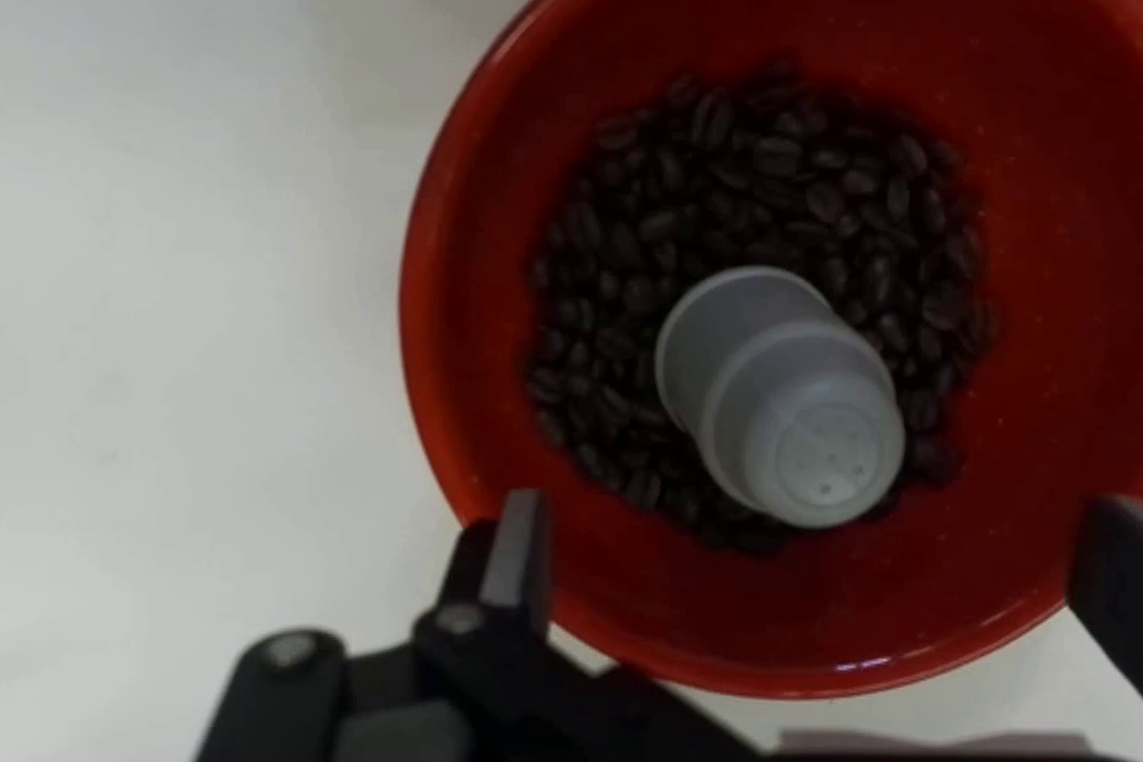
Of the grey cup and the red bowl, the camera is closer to the grey cup.
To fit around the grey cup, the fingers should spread 0.039 m.
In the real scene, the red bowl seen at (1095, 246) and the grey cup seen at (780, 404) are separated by 0.094 m, point to point.
